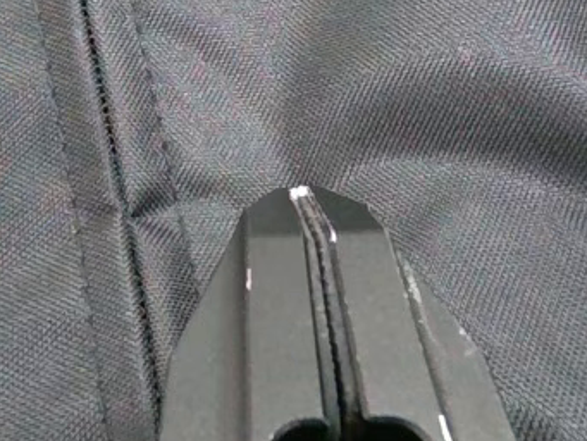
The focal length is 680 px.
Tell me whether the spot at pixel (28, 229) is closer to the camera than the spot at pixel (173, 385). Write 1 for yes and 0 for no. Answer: 0
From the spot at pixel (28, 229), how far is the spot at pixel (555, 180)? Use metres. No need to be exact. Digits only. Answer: 0.08
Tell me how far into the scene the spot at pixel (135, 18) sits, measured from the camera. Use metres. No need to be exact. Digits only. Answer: 0.11
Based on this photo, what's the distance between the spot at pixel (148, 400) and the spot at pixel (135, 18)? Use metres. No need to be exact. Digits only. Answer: 0.06
